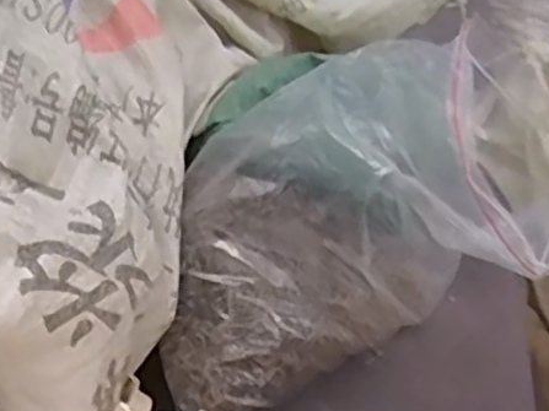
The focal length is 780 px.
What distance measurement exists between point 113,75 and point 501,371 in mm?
323

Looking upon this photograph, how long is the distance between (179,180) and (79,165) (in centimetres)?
8.1

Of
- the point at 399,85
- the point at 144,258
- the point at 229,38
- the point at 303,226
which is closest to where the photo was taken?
the point at 144,258

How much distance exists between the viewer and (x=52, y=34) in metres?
0.446

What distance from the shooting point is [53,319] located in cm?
36.8

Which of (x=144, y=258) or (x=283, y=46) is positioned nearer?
(x=144, y=258)

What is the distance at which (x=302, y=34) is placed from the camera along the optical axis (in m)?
0.740

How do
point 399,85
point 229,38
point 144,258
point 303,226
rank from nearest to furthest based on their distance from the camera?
point 144,258
point 303,226
point 399,85
point 229,38

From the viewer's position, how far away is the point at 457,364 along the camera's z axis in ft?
1.713

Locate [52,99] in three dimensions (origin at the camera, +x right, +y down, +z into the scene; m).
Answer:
(-0.123, -0.058, 0.430)

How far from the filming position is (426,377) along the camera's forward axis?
1.686 feet

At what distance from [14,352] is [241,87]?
0.300m

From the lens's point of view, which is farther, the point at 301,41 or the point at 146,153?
the point at 301,41

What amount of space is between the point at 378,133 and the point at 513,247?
10.3cm

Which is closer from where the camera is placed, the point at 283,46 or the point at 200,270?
the point at 200,270

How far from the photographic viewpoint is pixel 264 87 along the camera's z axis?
1.921ft

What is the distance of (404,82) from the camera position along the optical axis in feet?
1.670

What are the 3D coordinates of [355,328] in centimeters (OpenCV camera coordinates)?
(5.0, 7.6, 48.5)

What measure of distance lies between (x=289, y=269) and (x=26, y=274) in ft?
0.528

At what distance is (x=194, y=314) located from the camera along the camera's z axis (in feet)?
1.557

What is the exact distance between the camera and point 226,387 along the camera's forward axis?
46.5 cm

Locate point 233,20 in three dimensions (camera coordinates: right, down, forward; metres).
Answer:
(-0.037, -0.168, 0.707)

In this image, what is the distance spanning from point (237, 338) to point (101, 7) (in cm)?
25.1
